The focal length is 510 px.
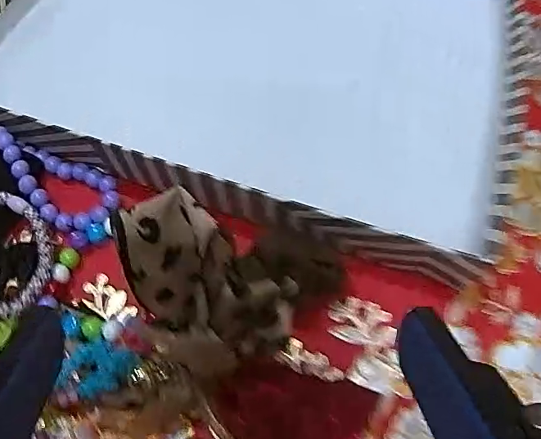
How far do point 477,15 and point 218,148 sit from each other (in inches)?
7.87

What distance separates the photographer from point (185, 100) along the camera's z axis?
27.1cm

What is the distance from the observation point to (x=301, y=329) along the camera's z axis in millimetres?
215

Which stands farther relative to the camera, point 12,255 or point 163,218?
point 12,255

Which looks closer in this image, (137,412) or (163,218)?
(163,218)

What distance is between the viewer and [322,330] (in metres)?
0.215

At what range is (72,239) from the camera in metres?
0.228

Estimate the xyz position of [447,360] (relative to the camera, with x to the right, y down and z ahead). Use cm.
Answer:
(3.6, 2.8, 9.4)

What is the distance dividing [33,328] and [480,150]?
0.232m

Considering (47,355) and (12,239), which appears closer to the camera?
(47,355)

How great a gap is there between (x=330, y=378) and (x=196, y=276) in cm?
8.9

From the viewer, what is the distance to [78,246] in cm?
22.8

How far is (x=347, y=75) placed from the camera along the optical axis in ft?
0.907

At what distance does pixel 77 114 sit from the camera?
0.270 m

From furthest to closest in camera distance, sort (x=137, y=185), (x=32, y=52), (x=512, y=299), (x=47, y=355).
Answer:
(x=32, y=52), (x=137, y=185), (x=512, y=299), (x=47, y=355)

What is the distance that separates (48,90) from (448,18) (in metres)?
0.261

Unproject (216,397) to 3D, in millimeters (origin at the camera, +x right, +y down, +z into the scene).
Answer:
(-19, 67, 181)

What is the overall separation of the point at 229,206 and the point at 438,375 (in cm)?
14.5

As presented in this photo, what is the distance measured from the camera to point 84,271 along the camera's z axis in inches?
9.01

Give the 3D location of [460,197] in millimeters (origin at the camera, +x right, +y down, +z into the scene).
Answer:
(95, -10, 240)

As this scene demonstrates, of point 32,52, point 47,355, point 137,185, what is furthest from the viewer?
point 32,52

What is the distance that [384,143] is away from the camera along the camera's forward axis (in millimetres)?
255
